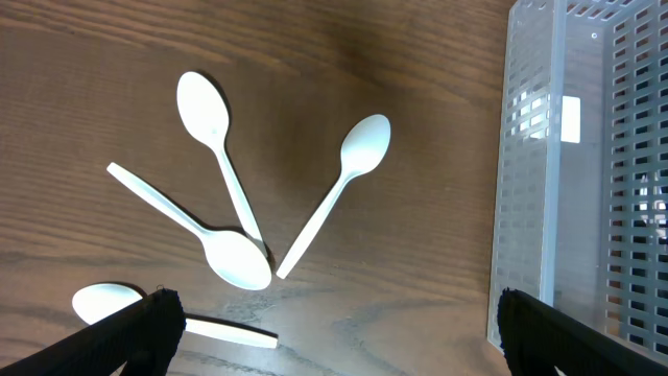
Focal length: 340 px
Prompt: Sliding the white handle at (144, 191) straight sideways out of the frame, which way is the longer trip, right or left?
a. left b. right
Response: b.

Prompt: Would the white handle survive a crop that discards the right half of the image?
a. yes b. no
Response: a.

